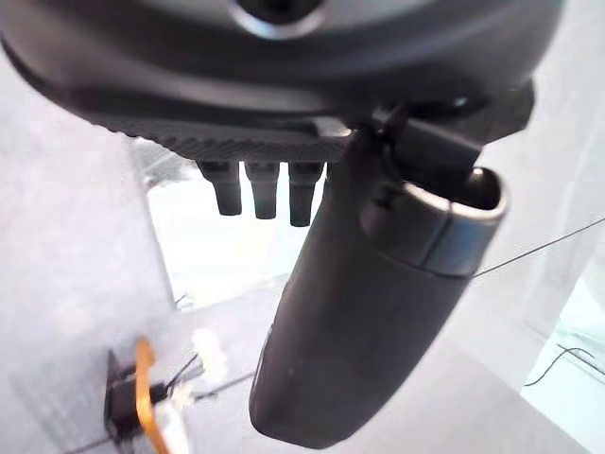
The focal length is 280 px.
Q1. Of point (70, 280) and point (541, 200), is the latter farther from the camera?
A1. yes

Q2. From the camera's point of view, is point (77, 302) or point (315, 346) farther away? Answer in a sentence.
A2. It's point (77, 302).

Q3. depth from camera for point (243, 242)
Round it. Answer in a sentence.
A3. Point (243, 242) sits about 44 centimeters away.

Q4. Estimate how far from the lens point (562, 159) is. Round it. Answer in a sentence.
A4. I'd estimate 66 centimeters.

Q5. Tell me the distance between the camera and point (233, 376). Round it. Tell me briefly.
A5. Roughly 53 centimeters from the viewpoint.

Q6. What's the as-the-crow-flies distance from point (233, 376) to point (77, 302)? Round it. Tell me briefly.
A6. Estimated: 29 centimeters.

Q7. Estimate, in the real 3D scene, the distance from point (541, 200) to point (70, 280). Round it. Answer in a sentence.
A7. They're about 94 centimeters apart.

